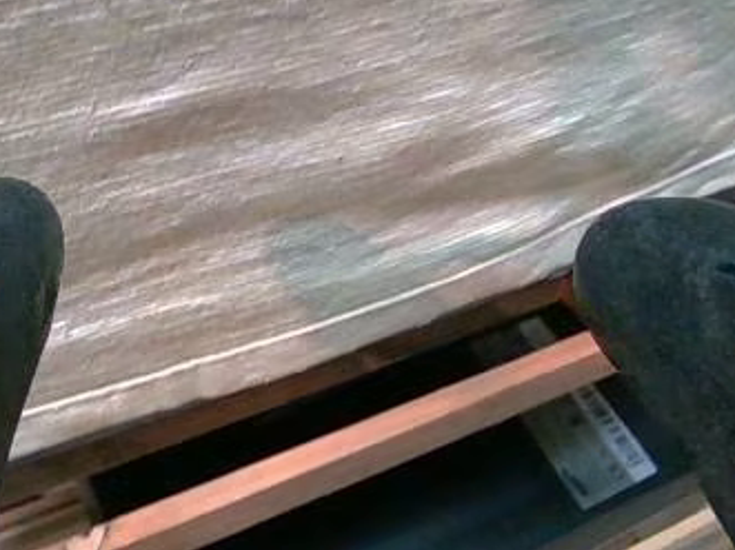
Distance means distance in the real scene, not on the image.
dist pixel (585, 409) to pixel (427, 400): 19.3 cm.
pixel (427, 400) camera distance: 25.3 cm.
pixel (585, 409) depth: 42.6 cm.
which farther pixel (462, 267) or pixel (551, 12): Pixel (462, 267).
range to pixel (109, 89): 14.4 cm.
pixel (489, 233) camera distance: 22.4 cm.
